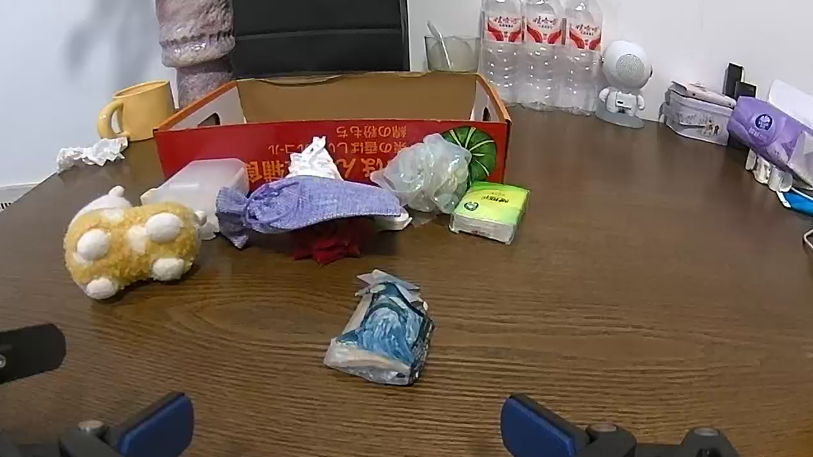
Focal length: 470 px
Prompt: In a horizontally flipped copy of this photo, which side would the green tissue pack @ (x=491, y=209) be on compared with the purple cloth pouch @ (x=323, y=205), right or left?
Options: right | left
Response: left

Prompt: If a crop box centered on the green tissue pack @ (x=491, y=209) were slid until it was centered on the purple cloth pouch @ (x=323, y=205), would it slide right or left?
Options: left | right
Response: left

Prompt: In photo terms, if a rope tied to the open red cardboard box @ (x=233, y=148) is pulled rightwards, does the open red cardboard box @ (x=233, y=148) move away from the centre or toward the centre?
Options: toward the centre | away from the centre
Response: toward the centre

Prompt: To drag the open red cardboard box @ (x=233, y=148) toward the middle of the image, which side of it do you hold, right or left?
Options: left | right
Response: right

